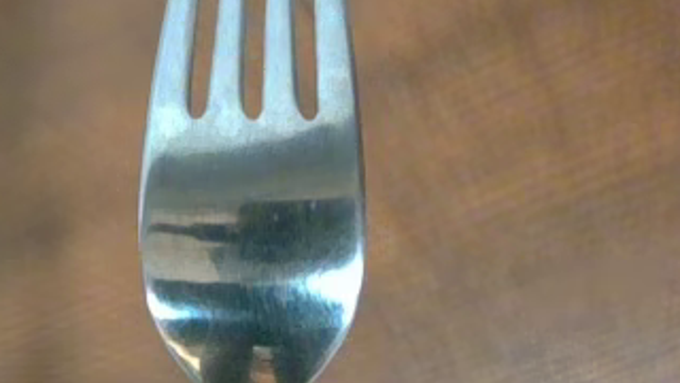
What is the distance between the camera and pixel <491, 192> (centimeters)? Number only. 17.3
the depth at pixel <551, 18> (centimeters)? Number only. 17.9
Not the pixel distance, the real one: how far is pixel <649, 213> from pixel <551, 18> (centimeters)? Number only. 5.3
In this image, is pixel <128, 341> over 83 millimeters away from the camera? yes
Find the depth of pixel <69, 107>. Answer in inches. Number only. 6.5
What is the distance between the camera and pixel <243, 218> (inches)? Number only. 3.5
